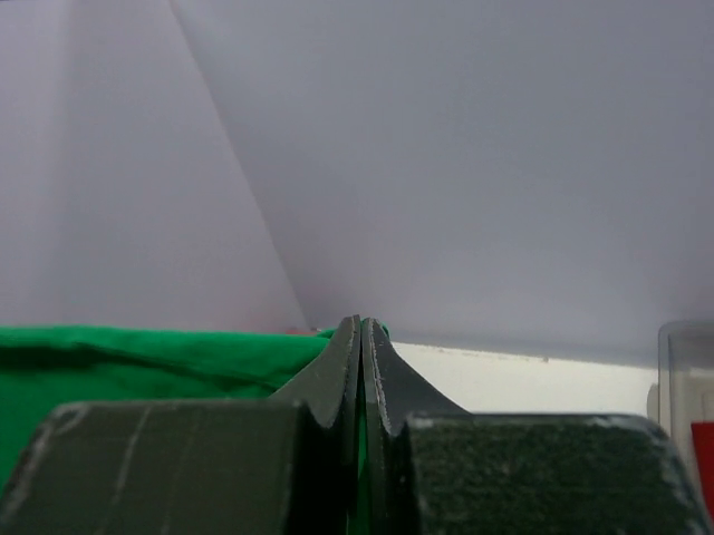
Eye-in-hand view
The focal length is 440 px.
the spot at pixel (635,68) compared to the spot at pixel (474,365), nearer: spot at pixel (635,68)
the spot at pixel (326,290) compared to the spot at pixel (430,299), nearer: spot at pixel (430,299)
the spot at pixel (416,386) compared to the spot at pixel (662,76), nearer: spot at pixel (416,386)
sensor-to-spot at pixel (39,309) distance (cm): 75.6
